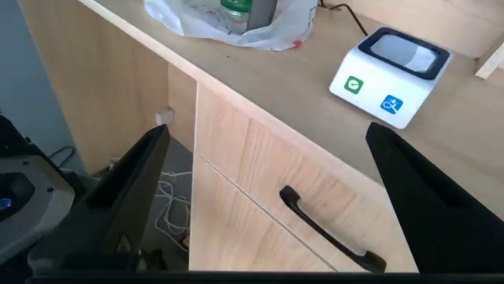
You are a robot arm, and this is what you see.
Question: I want to know how far the scanner is from the camera.
a: 595 millimeters
b: 272 millimeters
c: 125 millimeters
Answer: b

Question: What width must the gripper clear to close on the scanner?
a: 93 millimeters
b: 156 millimeters
Answer: a

Question: Estimate depth: the drawer handle.
a: 301 millimeters
b: 502 millimeters
Answer: a

